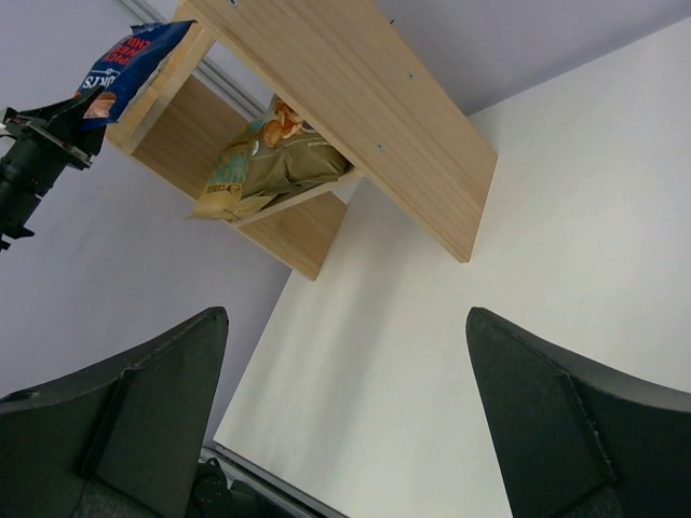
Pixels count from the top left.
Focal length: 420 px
Comparing how far the surface at column 663, row 401 and the surface at column 458, row 123 are from the camera, the farther is the surface at column 458, row 123.
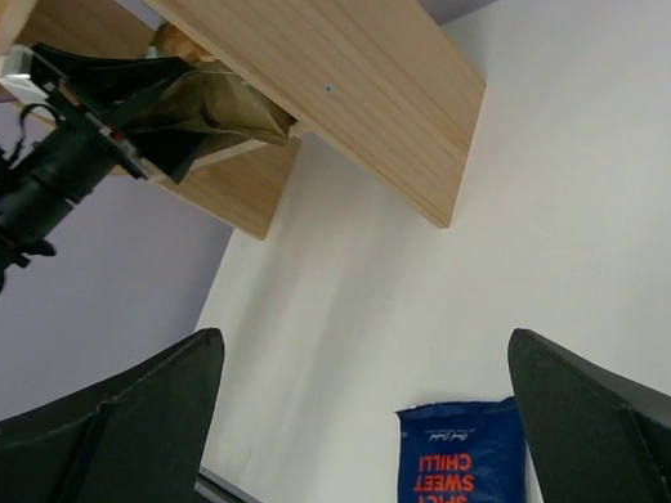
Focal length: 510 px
Comparing how far the surface at column 72, row 75 and the surface at column 402, row 108 are from the camera, the farther is the surface at column 402, row 108.
